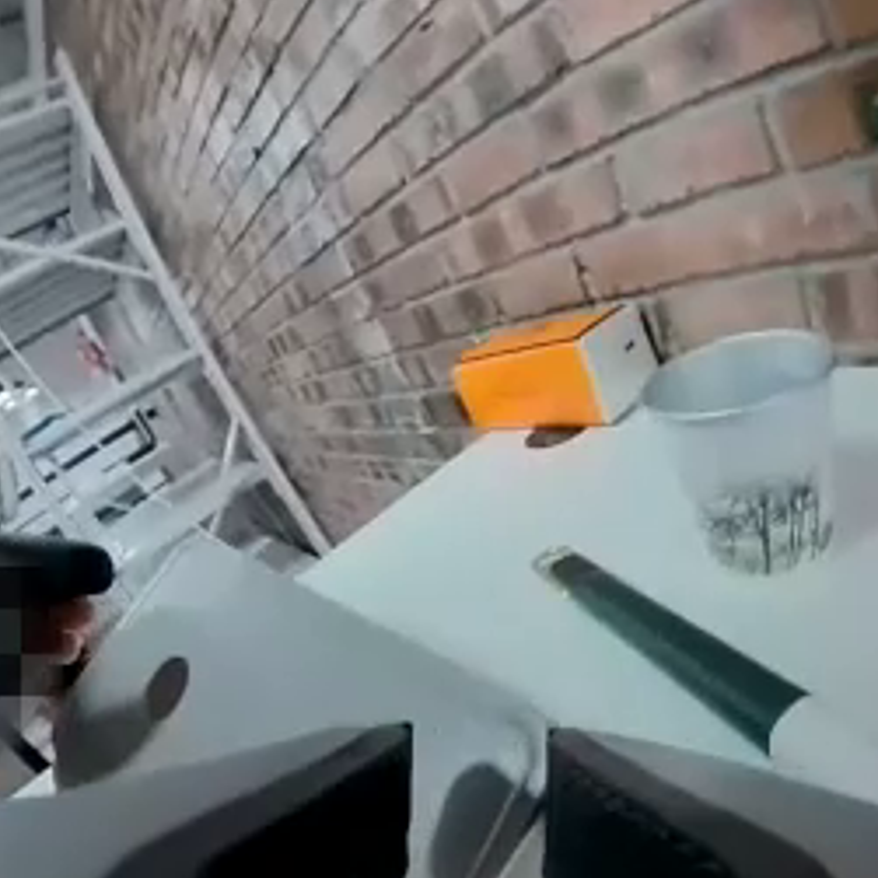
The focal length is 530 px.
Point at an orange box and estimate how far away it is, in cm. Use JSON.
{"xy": [564, 376], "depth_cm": 40.1}
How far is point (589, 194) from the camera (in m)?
0.396
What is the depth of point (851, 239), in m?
0.279
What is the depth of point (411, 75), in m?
0.438
